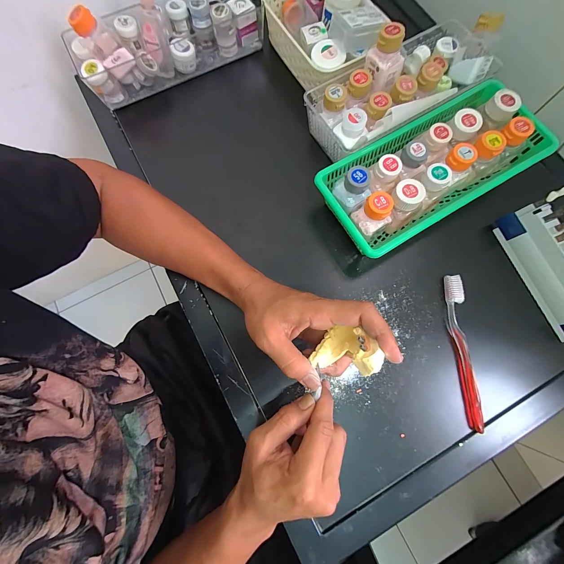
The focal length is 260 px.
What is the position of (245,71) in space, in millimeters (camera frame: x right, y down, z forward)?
(-66, -382, 469)

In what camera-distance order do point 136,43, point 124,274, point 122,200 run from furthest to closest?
1. point 124,274
2. point 136,43
3. point 122,200

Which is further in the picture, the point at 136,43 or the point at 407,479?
the point at 136,43

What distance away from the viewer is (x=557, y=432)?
56.0 centimetres

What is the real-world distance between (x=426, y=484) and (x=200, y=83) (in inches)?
26.98

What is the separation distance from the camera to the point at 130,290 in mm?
1131

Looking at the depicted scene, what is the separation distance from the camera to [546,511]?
0.855 feet

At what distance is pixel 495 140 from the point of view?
1.050ft

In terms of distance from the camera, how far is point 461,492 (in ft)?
2.097

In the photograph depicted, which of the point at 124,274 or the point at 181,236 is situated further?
the point at 124,274

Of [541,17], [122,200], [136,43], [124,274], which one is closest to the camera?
[122,200]

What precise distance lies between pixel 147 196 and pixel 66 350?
18.8cm

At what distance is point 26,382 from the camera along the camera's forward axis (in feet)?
0.720

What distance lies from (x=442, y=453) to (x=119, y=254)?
125.6cm

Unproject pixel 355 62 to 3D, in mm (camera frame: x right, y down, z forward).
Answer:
(106, -316, 372)

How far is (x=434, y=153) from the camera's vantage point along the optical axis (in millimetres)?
339

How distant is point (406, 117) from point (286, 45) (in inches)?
9.05

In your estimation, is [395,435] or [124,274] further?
[124,274]

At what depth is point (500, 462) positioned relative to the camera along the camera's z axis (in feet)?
2.076

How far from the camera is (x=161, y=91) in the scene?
0.450 meters

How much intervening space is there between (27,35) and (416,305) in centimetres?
71.0

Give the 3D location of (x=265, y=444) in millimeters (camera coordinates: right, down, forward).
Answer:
(-15, 154, 244)

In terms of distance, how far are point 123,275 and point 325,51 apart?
3.624 feet
